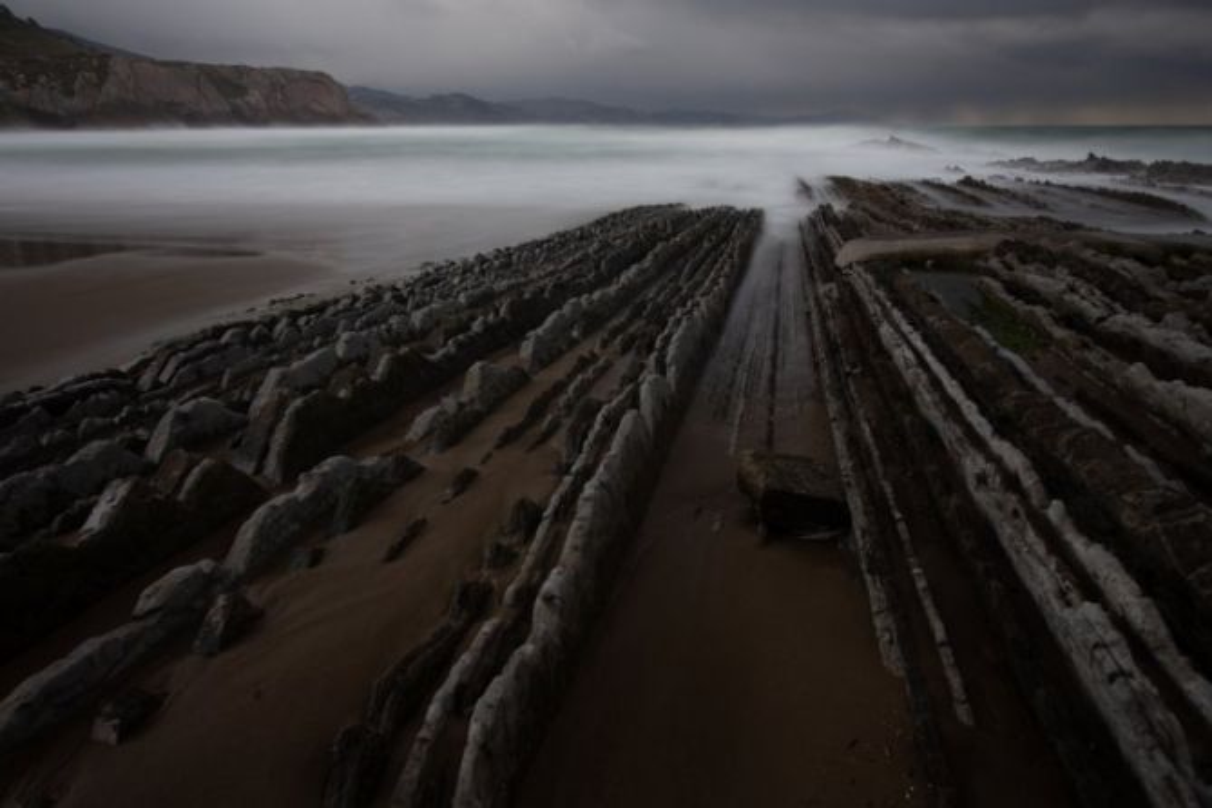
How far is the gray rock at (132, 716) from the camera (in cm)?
251.0
